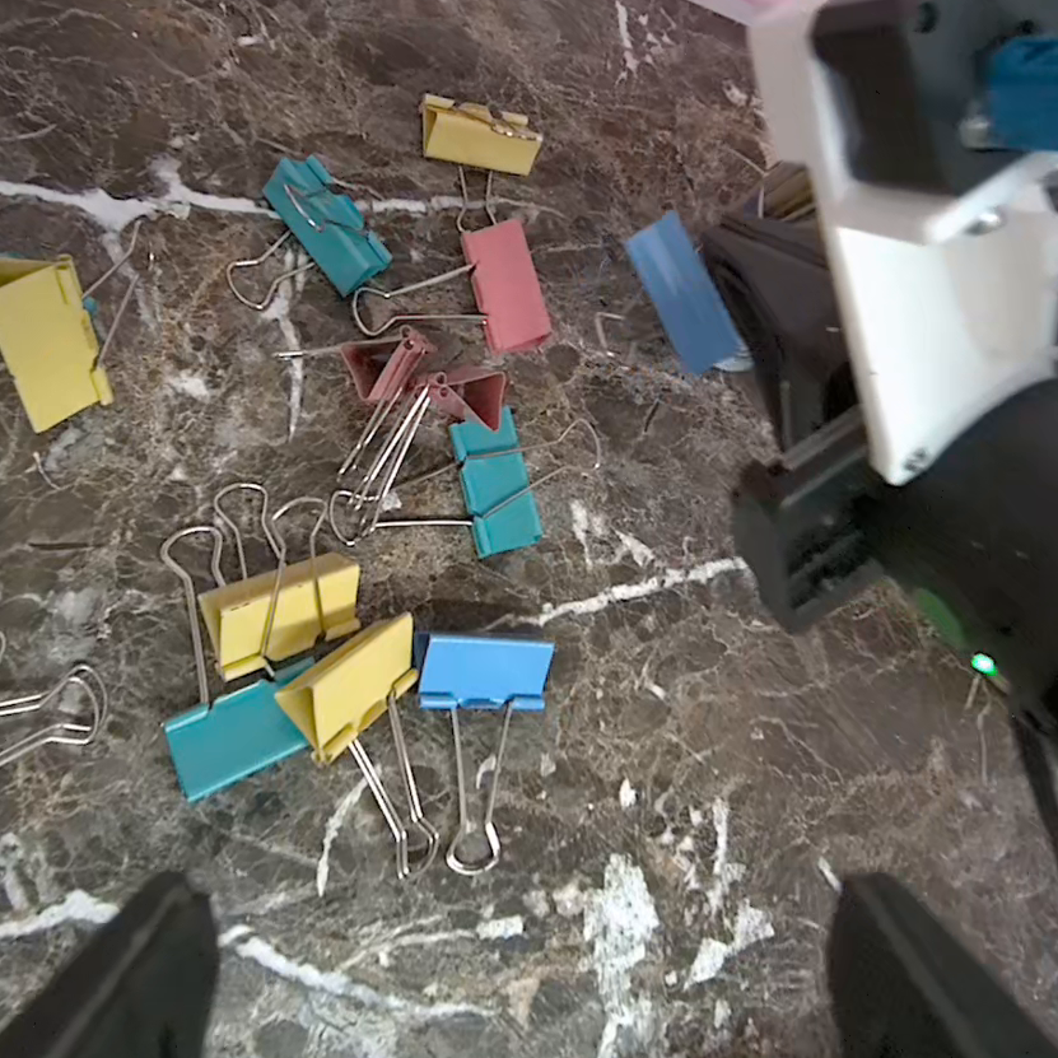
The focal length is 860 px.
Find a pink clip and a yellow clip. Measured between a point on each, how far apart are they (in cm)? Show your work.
Pink clip: pixel (512, 303), depth ~ 36.3 cm
Yellow clip: pixel (36, 315), depth ~ 25.7 cm
Gap across the image ~ 14.2 cm
Depth gap = 36.3 - 25.7 = 10.6 cm
Straight-line distance = sqrt(gap across the image**2 + depth gap**2) = sqrt(14.2**2 + 10.6**2) = 17.7 cm
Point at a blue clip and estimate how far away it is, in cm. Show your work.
Pixel: (316, 208)
Edges: (279, 164), (372, 279)
Apparent size = sqrt((372 - 279)**2 + (279 - 164)**2) = 148 px
Real size ~ 5.6 cm
Depth = focal length * real size / apparent size = 860 * 5.6 / 148 = 32.5 cm
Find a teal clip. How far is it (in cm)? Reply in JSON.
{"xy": [232, 739], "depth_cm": 27.7}
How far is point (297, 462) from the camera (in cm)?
32.2
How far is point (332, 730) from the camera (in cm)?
27.8
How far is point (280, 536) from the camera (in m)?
0.31
